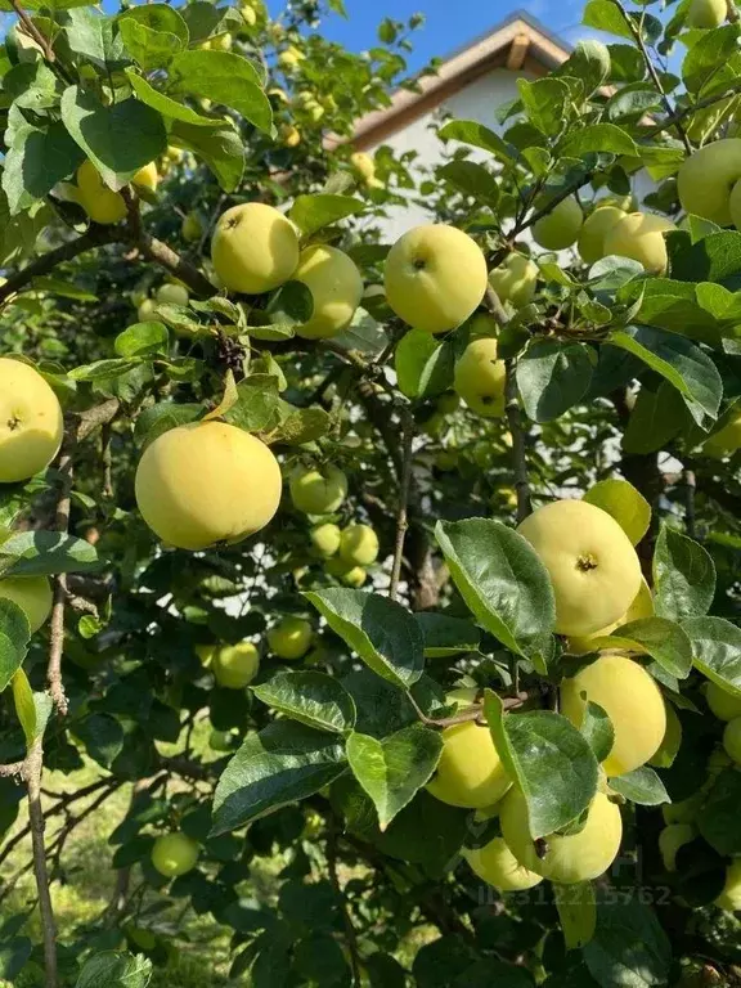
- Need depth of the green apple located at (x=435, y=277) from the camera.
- Approx. 86.7 cm.
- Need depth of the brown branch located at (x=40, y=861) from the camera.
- Approx. 73.0 cm.
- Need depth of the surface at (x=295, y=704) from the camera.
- Approx. 70.7 cm.
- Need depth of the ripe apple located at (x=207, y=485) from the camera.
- Approx. 77.0 cm.
